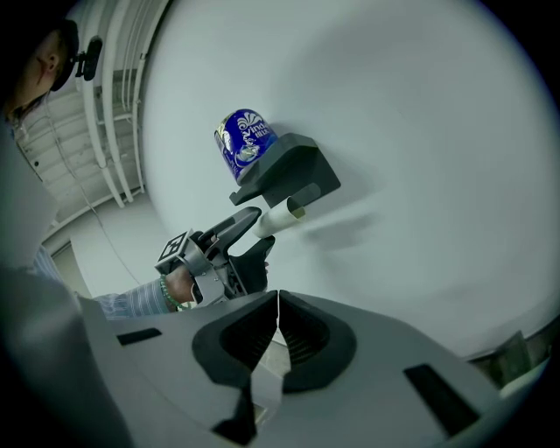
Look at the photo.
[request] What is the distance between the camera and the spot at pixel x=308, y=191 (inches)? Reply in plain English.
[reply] About 6.7 in from the camera.
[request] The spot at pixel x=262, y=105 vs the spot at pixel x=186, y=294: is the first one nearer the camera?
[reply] no
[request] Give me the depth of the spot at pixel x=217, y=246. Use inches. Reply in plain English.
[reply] The camera is 7.6 in from the spot at pixel x=217, y=246.
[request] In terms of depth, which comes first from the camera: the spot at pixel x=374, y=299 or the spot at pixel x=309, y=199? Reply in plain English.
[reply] That's the spot at pixel x=309, y=199.
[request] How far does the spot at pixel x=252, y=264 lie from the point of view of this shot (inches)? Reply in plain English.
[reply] 8.5 in or so.
